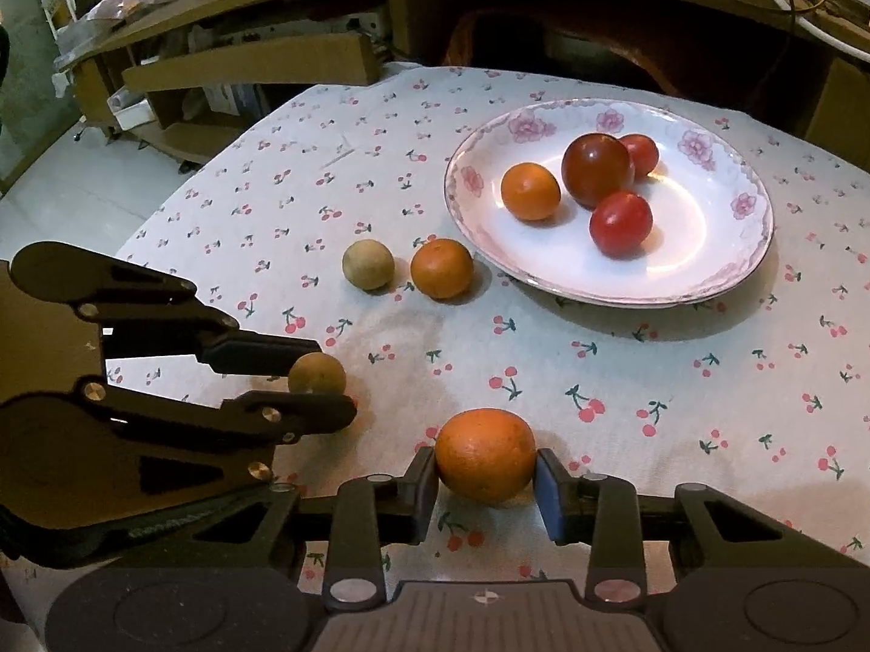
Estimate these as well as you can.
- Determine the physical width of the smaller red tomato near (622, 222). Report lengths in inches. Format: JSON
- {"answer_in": 1.1}
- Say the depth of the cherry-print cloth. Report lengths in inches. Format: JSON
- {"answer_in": 7.1}
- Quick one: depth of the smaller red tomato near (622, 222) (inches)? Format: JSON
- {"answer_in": 8.2}
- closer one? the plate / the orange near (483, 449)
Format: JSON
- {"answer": "orange"}
